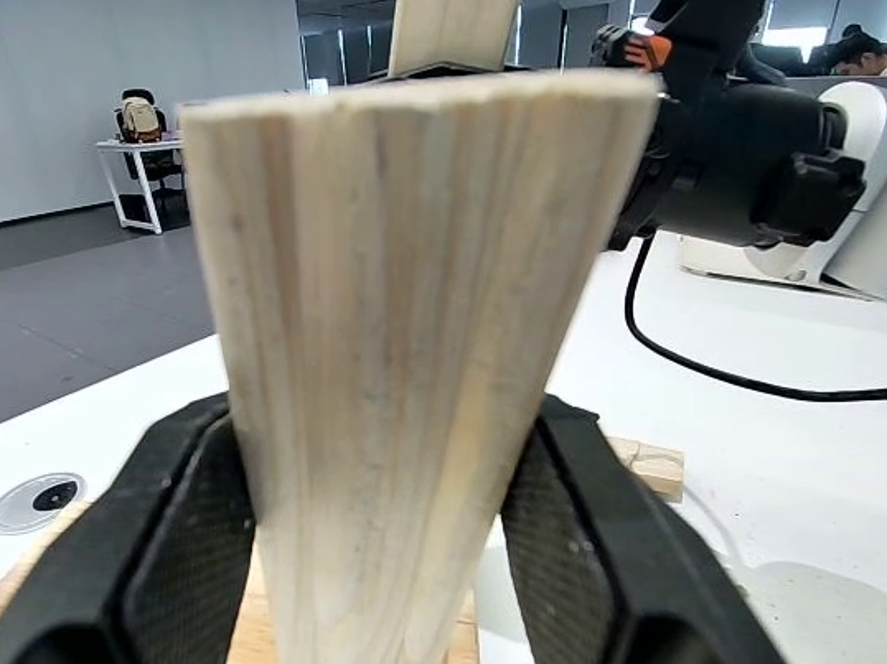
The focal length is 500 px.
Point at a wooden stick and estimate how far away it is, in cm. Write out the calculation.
Pixel: (455, 18)
Opposite edges: (394, 24), (511, 24)
Size in pixels = 511 - 394 = 117 px
Real size ≈ 3.2 cm
Distance from the camera = focal length × real size / size in pixels = 500 × 3.2 / 117 = 13.7 cm
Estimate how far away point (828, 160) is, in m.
0.152
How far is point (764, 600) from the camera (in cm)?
23.5
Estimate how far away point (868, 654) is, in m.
0.207
